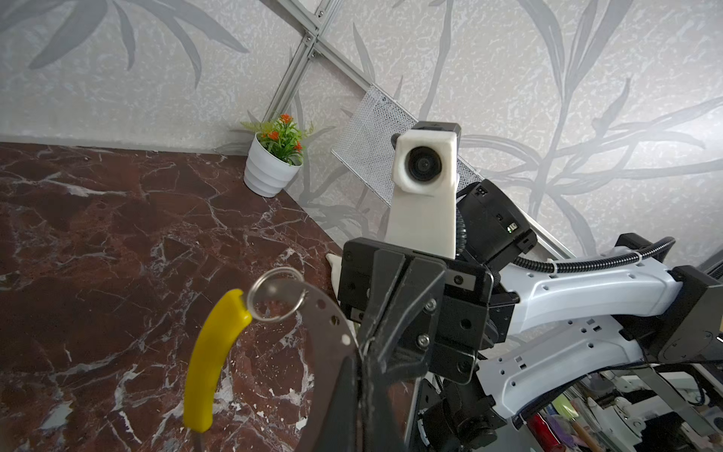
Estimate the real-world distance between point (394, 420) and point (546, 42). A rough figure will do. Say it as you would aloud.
seven hundred forty-nine millimetres
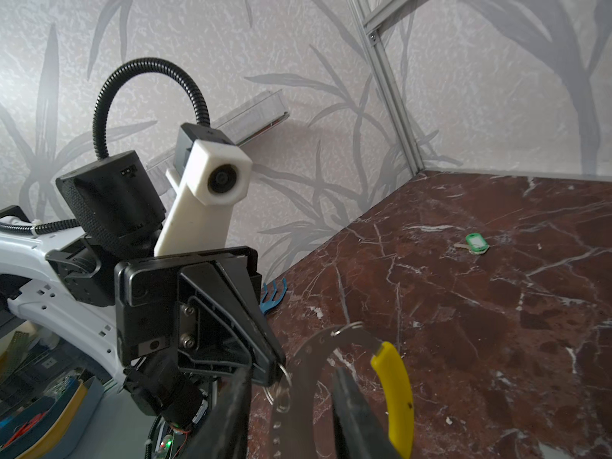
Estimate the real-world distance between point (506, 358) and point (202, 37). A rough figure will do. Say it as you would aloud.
seven hundred eighty-five millimetres
